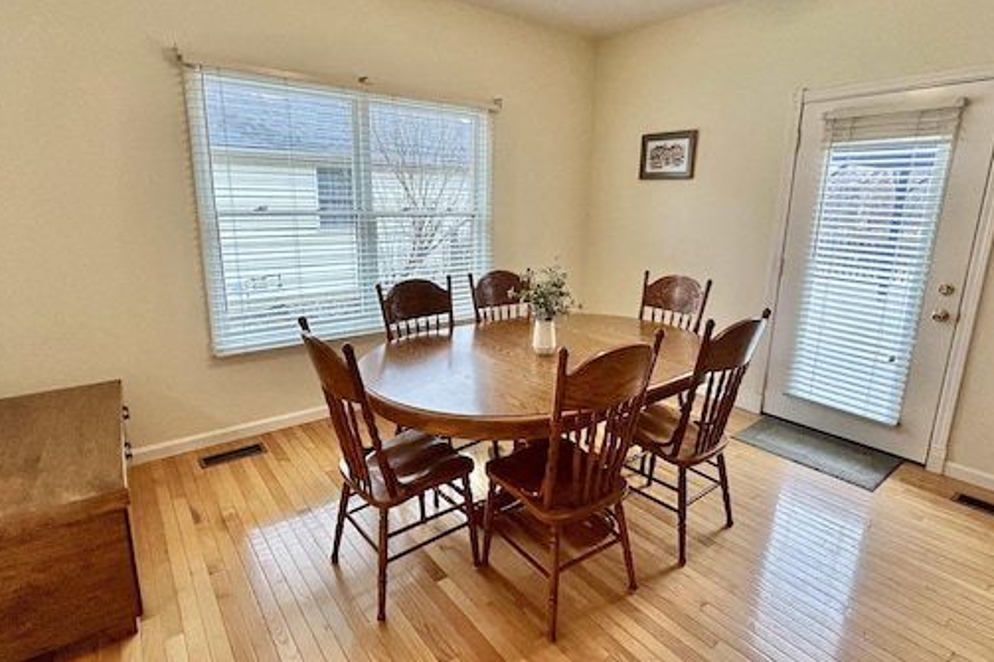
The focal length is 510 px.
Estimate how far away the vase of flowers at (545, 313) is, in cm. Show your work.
Endpoints: (530, 267), (550, 355)
Physical span ~ 38.5 cm
Span in pixels = sqrt((550 - 530)**2 + (355 - 267)**2) = 90 px
Depth = focal length * physical span / span in pixels = 510 * 38.5 / 90 = 218.2 cm
